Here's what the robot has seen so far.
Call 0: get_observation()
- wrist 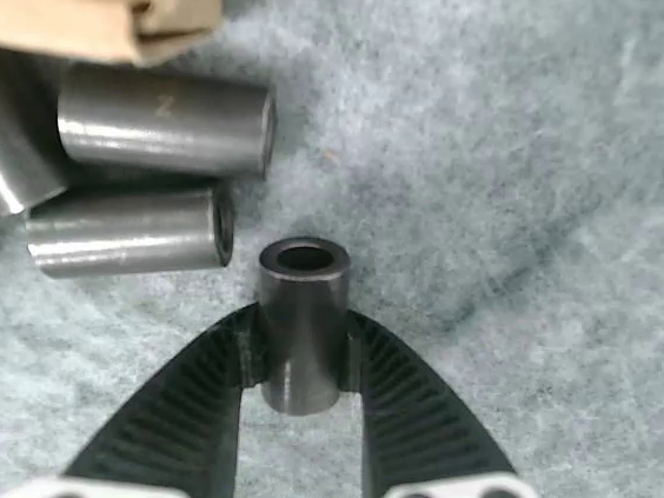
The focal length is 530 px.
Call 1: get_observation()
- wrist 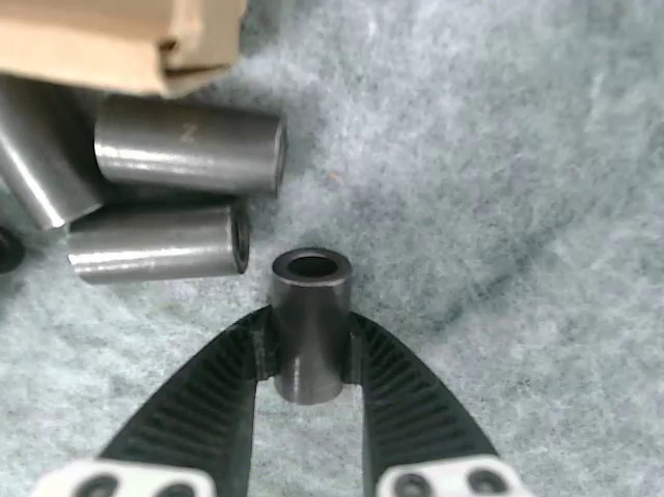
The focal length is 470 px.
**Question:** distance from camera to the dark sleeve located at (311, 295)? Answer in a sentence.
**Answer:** The dark sleeve located at (311, 295) sits about 9.9 cm away.

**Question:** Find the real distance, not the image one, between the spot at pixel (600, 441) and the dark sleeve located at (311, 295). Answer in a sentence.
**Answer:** The distance is about 10.1 cm.

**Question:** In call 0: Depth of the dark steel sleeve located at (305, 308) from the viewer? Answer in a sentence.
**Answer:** The dark steel sleeve located at (305, 308) sits about 10.1 cm away.

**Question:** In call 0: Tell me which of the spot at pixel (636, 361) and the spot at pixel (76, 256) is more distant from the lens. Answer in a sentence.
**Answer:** That would be the spot at pixel (636, 361).

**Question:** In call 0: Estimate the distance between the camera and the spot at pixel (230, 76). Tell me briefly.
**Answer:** Approximately 10.1 cm.

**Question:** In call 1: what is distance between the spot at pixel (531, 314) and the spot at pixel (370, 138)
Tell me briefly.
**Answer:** About 6.1 cm, straight-line.

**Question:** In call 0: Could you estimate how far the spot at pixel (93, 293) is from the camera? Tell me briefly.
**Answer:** Roughly 11.9 cm.

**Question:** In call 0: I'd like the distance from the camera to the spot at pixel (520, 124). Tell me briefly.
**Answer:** Looks like 10.4 cm.

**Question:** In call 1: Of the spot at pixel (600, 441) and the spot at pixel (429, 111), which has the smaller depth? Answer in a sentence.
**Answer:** I'd say the spot at pixel (429, 111).

